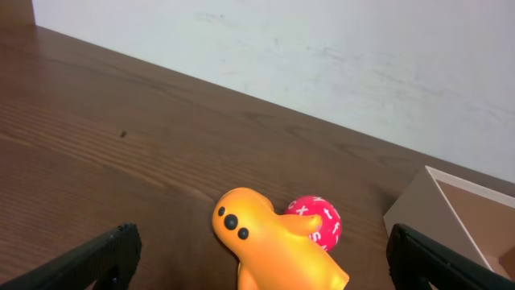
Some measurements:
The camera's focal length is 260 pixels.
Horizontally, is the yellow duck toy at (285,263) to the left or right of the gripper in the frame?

Right.

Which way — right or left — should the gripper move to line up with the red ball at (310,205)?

Right.

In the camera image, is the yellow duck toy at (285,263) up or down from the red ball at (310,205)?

Down.

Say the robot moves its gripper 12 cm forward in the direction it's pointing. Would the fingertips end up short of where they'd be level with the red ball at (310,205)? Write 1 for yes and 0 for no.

1

